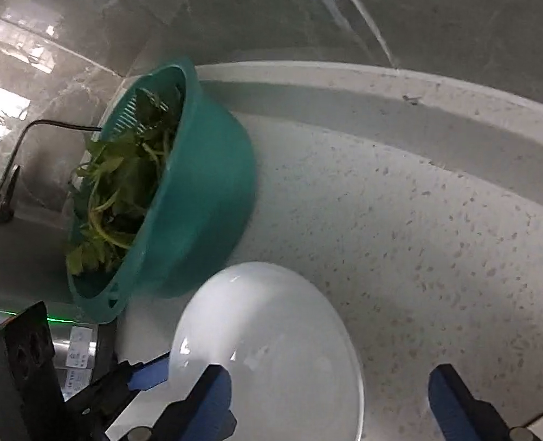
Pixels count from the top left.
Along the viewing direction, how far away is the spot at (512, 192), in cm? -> The spot at (512, 192) sits about 14.7 cm away.
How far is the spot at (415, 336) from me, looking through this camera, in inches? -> I'd say 6.3 in.
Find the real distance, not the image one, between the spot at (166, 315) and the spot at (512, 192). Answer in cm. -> ~30.5 cm
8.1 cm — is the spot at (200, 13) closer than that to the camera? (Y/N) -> N
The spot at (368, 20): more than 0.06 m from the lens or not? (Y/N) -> Y
